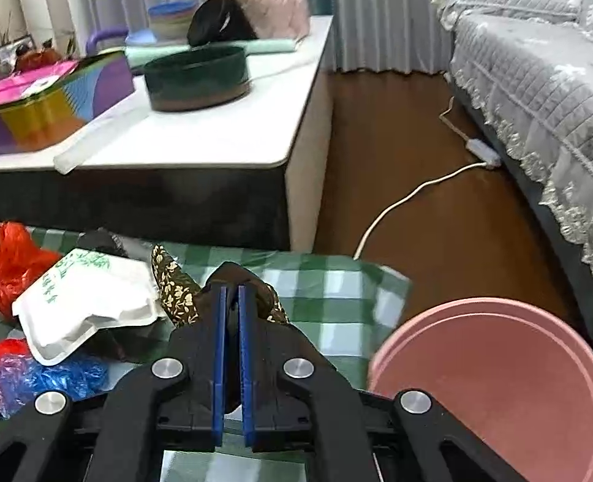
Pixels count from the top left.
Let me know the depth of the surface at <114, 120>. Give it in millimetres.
Approximately 406mm.
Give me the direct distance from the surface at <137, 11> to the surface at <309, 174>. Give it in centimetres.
Approximately 210.2cm.
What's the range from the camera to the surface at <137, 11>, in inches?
Approximately 72.0in.
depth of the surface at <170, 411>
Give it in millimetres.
Approximately 70mm.
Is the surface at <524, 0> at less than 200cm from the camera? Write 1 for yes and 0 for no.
1
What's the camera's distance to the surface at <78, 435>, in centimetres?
Approximately 6.1cm.
